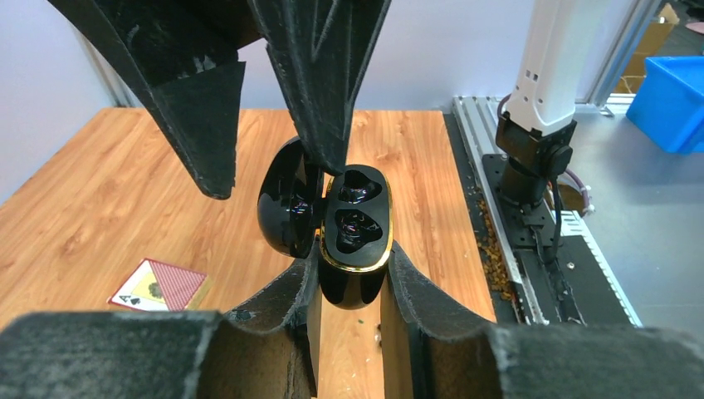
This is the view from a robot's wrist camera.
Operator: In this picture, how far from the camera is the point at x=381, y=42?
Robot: 69.9 cm
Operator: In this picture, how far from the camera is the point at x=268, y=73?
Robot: 74.2 cm
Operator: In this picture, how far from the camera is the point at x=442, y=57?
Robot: 71.7 cm
